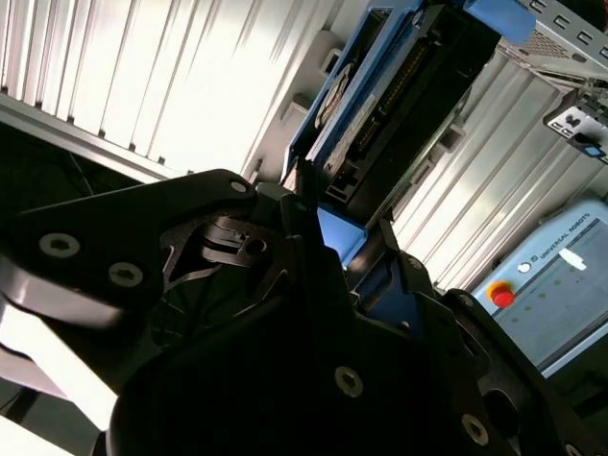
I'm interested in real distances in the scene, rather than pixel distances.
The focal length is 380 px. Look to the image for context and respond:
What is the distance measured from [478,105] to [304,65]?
0.704ft

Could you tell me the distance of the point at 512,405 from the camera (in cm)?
9.5

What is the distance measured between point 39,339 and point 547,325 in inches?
26.94

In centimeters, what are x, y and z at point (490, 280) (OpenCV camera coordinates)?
(26.4, 7.5, 53.6)

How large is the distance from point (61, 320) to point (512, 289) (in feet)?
1.936

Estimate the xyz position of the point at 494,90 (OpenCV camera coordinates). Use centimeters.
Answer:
(22.6, -16.3, 44.7)

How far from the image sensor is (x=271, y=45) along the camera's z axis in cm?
42.5

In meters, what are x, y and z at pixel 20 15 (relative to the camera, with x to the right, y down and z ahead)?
(-0.311, -0.233, 0.413)

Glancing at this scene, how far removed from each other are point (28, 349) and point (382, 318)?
0.086 metres

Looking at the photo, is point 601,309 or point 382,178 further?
point 601,309

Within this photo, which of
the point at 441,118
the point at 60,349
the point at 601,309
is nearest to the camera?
the point at 60,349

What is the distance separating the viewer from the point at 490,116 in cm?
46.2

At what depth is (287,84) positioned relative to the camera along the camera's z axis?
446 mm

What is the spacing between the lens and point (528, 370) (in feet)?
0.325

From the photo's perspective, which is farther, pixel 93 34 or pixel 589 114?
pixel 93 34

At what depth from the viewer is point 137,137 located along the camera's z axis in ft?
1.569

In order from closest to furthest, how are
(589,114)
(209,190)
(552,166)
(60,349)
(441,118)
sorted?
(60,349)
(209,190)
(441,118)
(589,114)
(552,166)

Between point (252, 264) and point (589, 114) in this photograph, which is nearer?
point (252, 264)

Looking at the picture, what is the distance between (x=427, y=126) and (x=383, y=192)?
1.05 inches

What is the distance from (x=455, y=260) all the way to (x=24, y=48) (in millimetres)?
615

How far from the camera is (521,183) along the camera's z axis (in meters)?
0.504

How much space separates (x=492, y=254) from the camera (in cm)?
55.7

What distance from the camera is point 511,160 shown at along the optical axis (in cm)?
48.9
